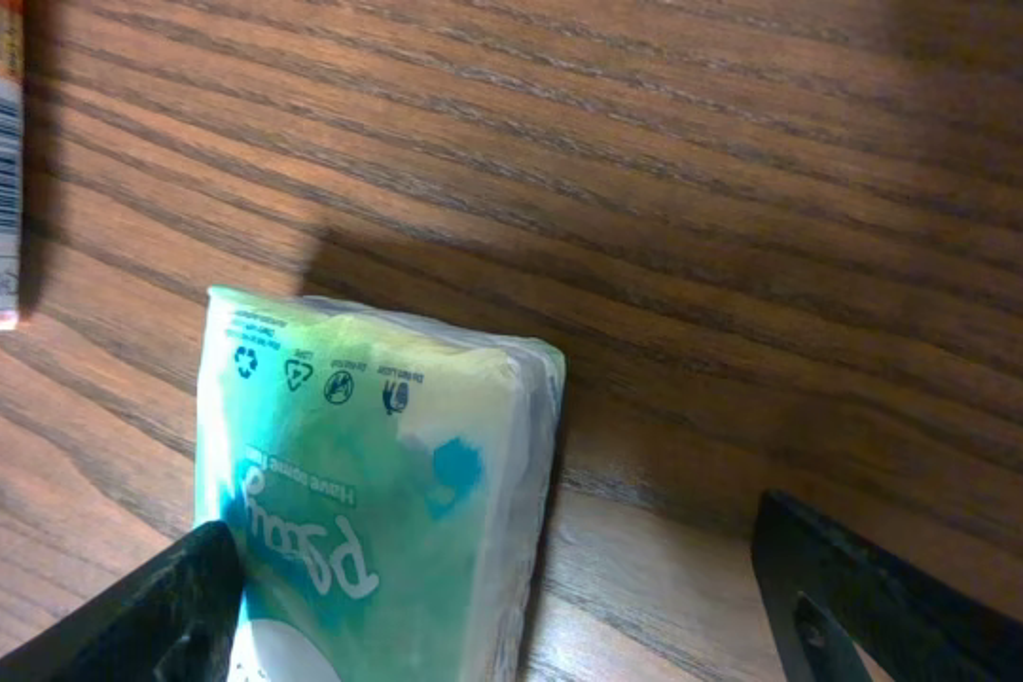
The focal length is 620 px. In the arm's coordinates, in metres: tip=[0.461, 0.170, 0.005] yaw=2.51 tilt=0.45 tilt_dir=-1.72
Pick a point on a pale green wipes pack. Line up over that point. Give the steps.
Pale green wipes pack: pixel (374, 463)
Going straight down, the gripper lands at: (477, 563)
Gap right in the picture ≈ -0.011 m
Gap up in the picture ≈ 0.018 m
Picture right, in the arm's axes = (cos(yaw), sin(yaw)) = (cos(2.51), sin(2.51)) = (-0.807, 0.590)
Picture up, in the arm's axes = (-sin(yaw), cos(yaw)) = (-0.590, -0.807)
Move = gap right × picture right + gap up × picture up = -0.011 × (-0.807, 0.590) + 0.018 × (-0.590, -0.807) = (-0.002, -0.021) m
Target = tip + move = (0.461, 0.170) + (-0.002, -0.021) = (0.459, 0.149) m
Distance to move = √((-0.002)² + (-0.021)²) = 0.021 m
Lined up before the move (within 0.02 m)? 0.021 ≥ 0.02, so no
